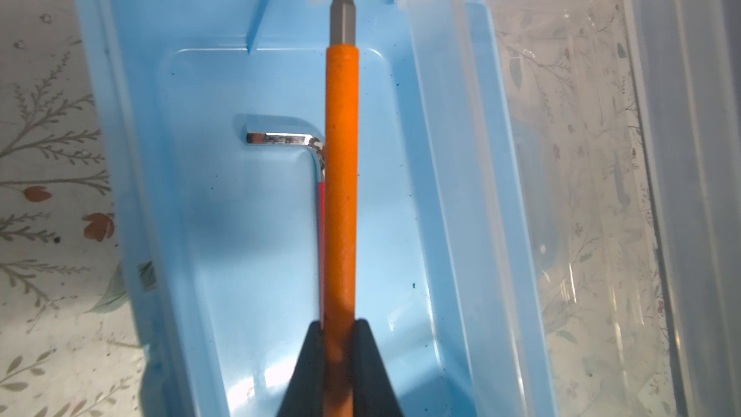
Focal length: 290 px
Compute the distance along the gripper's forward axis from the finger tips to the open box @ (x=127, y=117). Round it. Spell it out.
=> One centimetre.
what in-plane offset gets the end effector aligned with the orange key @ (x=341, y=183) in the wrist cam view
Round it. Spell it out.
=> Right zero centimetres, up five centimetres.
how far should the hand go to the side and up or down to be in front of the open box @ (x=127, y=117)
Round it. Spell it out.
=> Left five centimetres, up seven centimetres.
With 4 centimetres more along my pointing direction, would I still be short of the orange key @ (x=341, y=183)? Reply YES or NO.
=> NO.
